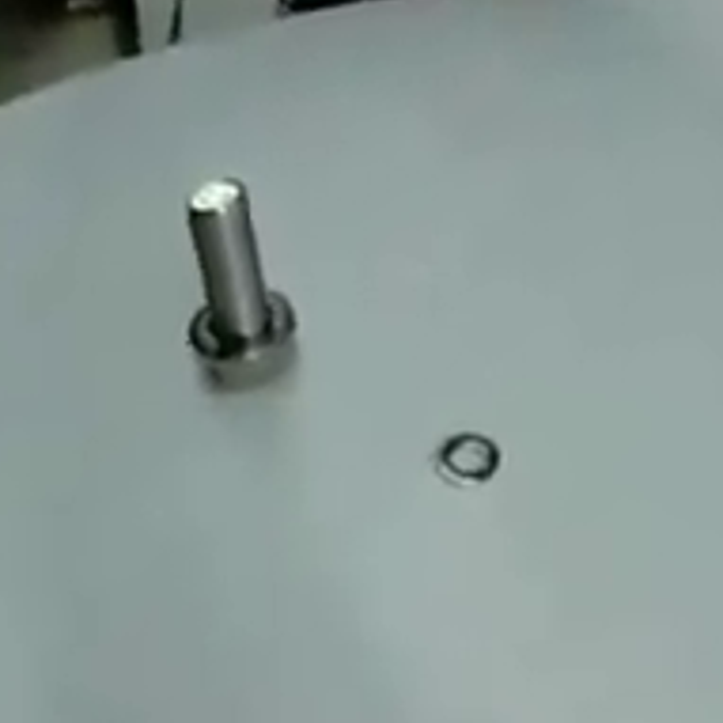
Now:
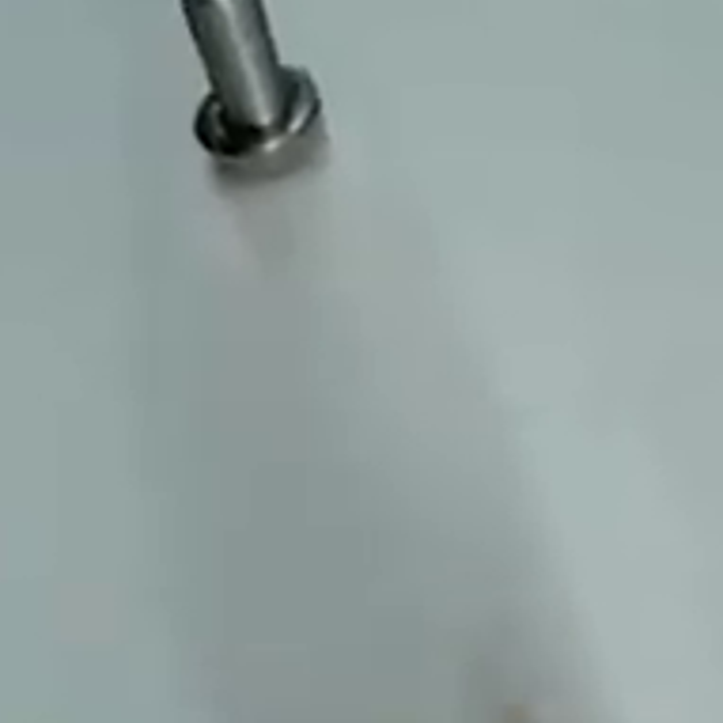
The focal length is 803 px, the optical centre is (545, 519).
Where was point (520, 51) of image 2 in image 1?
[458, 274]
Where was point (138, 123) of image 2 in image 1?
[127, 338]
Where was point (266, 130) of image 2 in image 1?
[249, 340]
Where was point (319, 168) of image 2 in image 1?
[296, 372]
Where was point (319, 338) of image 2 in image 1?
[306, 508]
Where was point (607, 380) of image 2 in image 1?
[561, 526]
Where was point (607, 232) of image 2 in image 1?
[547, 411]
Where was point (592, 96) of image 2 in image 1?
[522, 306]
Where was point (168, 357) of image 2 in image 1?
[168, 527]
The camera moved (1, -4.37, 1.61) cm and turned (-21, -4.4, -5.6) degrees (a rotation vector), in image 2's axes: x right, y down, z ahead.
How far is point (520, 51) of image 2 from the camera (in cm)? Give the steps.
Same point in image 1: (458, 274)
Lens distortion: too large to triangulate
Depth: about 22.4 cm
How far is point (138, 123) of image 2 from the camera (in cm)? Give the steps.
Same point in image 1: (127, 338)
Lens distortion: too large to triangulate
Depth: about 21.3 cm
